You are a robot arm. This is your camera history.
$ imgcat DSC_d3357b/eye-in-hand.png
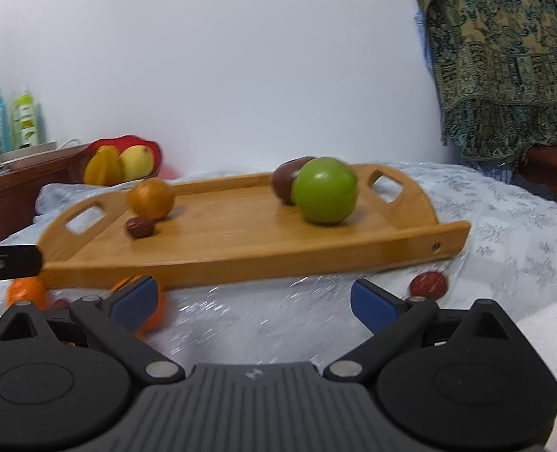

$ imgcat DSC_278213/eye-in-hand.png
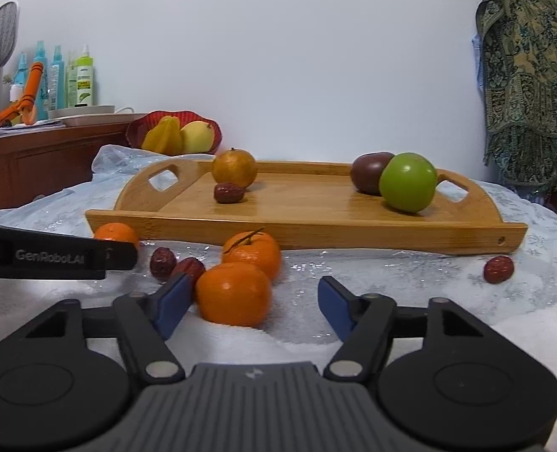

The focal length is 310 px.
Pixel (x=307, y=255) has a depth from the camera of 225 millimetres.
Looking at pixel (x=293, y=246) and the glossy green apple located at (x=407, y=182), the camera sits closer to pixel (x=293, y=246).
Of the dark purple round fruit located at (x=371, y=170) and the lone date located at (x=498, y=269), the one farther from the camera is the dark purple round fruit.
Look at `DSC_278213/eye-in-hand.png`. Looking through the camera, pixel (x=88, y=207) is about 333 millimetres away.
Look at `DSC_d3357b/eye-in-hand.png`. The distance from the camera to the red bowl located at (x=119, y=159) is 563 millimetres.
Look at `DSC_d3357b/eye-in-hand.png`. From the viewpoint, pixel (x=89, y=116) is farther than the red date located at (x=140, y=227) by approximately 438 millimetres.
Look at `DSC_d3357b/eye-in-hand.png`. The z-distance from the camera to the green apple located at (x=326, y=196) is 255 millimetres.
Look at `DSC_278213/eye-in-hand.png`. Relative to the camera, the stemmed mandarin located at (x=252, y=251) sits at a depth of 193 millimetres.
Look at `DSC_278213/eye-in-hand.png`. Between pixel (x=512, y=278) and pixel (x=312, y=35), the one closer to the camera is pixel (x=512, y=278).
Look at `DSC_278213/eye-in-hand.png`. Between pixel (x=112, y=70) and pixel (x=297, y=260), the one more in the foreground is pixel (x=297, y=260).
